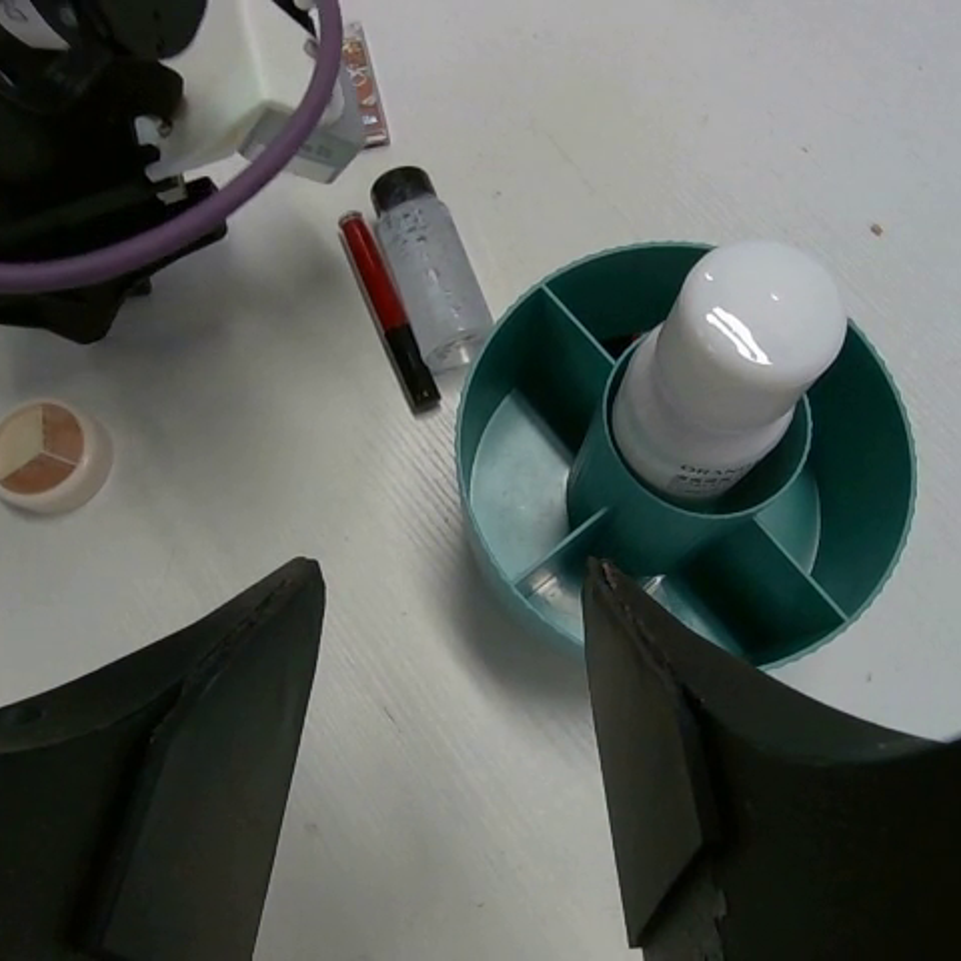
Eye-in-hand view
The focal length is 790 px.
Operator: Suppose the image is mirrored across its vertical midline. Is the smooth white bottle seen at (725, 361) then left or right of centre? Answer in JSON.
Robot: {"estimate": "left"}
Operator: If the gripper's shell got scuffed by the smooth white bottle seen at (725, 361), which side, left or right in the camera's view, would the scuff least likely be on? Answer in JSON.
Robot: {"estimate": "left"}
